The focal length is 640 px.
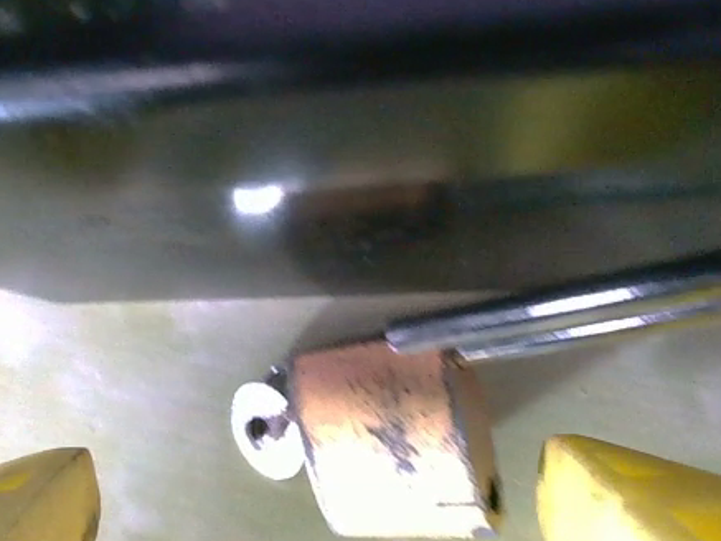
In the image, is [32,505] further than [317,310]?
No

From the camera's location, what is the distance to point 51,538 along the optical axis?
0.080 m

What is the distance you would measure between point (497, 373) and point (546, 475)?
2.0 cm

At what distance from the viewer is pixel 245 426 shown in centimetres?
11.4

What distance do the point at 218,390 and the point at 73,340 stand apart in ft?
0.102

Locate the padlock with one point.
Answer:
[391, 441]

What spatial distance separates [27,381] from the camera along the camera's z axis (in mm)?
120

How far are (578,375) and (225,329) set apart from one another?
61mm

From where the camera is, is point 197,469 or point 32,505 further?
point 197,469

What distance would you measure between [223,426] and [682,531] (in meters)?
0.073

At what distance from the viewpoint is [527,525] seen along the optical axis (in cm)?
10.7

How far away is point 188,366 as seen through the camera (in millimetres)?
117

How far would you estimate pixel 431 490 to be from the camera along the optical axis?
0.091 m

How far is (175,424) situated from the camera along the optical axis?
11.6 centimetres

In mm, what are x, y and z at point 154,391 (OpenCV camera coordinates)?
(-38, 22, 117)

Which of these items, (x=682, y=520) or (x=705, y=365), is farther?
(x=705, y=365)

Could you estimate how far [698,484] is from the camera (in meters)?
0.080

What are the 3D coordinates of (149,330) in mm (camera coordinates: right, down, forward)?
(-40, 11, 119)
